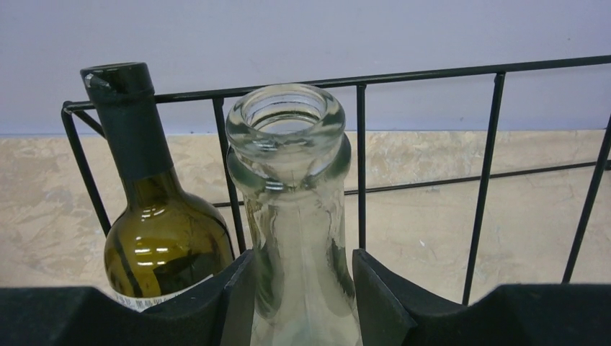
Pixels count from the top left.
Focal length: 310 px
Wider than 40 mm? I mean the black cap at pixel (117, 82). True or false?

False

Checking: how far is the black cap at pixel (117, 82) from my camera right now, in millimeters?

From the viewpoint of this photo, the black cap at pixel (117, 82) is 145 mm away.

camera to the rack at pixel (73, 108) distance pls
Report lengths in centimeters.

From the viewpoint of this photo, the rack at pixel (73, 108) is 17.0 cm away.

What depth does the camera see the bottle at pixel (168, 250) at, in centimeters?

The z-distance from the camera to the bottle at pixel (168, 250) is 17.2 cm.

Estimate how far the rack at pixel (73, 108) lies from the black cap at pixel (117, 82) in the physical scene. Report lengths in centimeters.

The 3D distance between the black cap at pixel (117, 82) and the rack at pixel (73, 108) comes to 4.8 cm.

